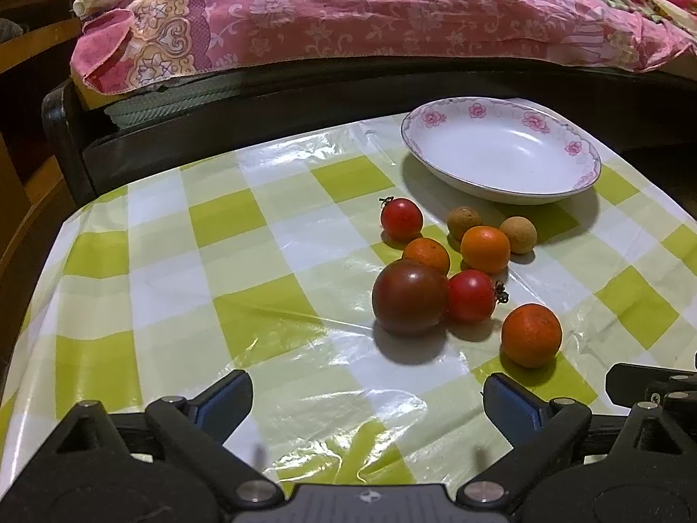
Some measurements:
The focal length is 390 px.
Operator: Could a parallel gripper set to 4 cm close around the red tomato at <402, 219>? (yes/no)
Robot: yes
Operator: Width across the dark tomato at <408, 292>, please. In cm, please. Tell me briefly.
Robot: The dark tomato at <408, 292>: about 3.9 cm.
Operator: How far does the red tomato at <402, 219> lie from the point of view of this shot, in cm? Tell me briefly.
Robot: The depth is 25.8 cm.
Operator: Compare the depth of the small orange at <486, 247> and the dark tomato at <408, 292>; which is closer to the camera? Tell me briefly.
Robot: Pretty sure it's the dark tomato.
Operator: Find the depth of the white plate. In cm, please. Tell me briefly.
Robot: That's 34.3 cm.
